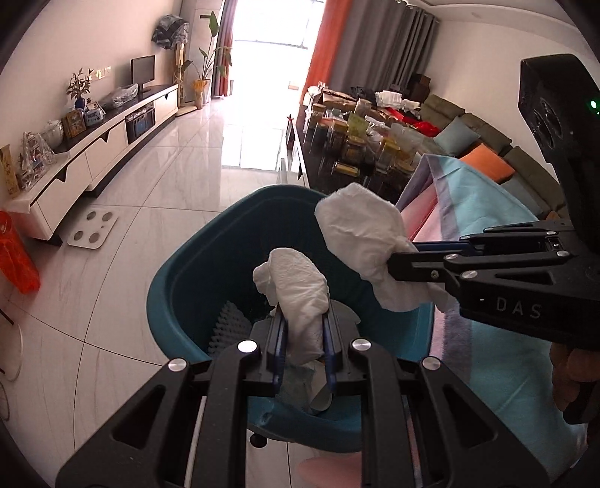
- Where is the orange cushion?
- The orange cushion is on the sofa, next to other cushions.
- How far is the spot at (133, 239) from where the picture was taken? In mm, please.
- 891 mm
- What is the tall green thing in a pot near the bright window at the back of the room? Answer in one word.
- Plant
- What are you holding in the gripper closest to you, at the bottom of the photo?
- A crumpled white tissue.
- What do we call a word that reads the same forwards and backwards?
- It is called a palindrome.
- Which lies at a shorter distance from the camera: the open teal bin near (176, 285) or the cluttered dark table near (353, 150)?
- the open teal bin
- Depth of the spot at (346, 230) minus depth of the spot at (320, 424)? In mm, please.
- 51 mm
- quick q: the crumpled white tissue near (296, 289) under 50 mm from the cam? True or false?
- false
